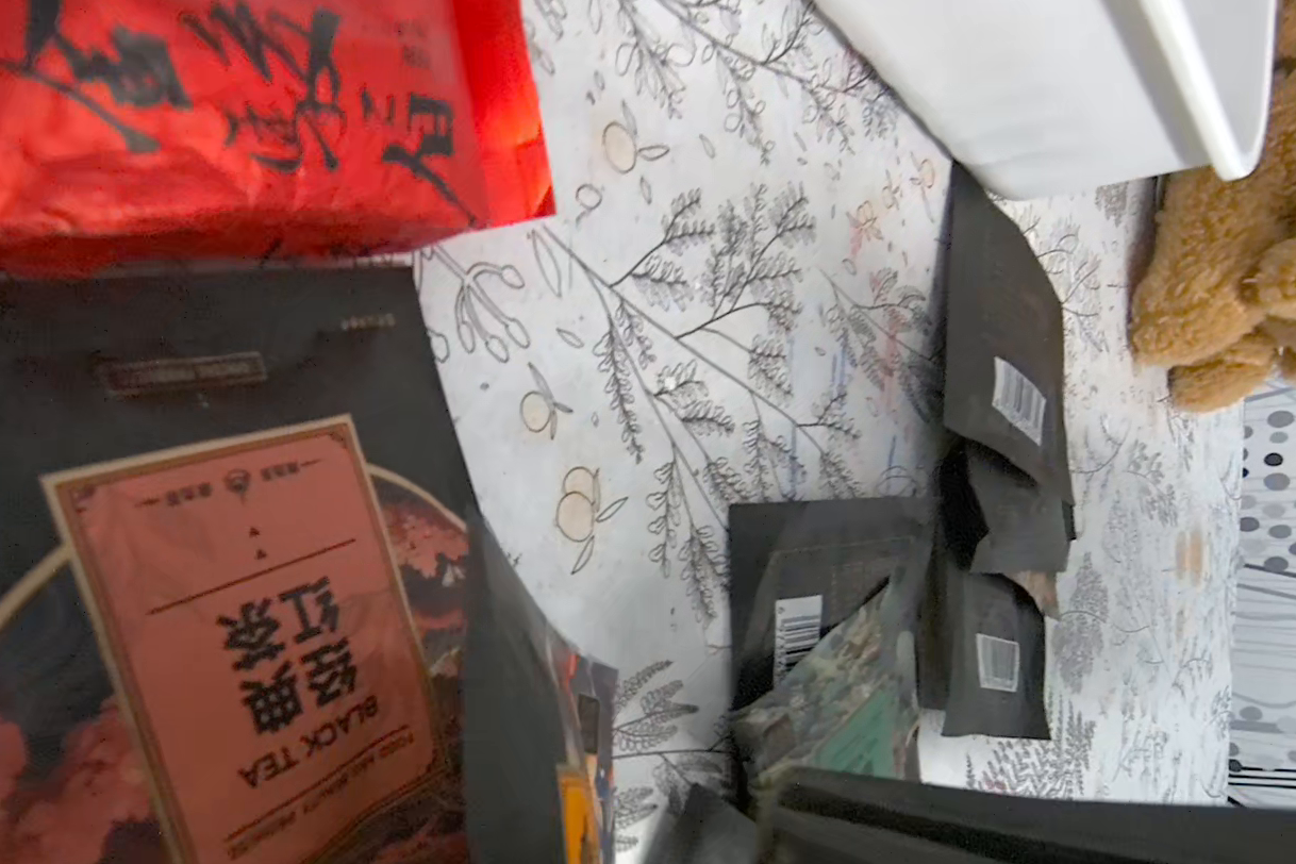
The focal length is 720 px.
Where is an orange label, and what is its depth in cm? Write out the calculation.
Location: (239, 572)
Opposite edges: (196, 447), (336, 839)
Apparent size = sqrt((336 - 196)^2 + (839 - 447)^2) = 416 px
Physical size: about 4.9 cm
Depth = focal length * physical size / apparent size = 720 * 4.9 / 416 = 8.5 cm
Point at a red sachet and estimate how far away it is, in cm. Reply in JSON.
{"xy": [40, 76], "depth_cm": 6.3}
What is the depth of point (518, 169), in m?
0.105
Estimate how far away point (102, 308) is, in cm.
7.9
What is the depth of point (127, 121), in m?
0.067
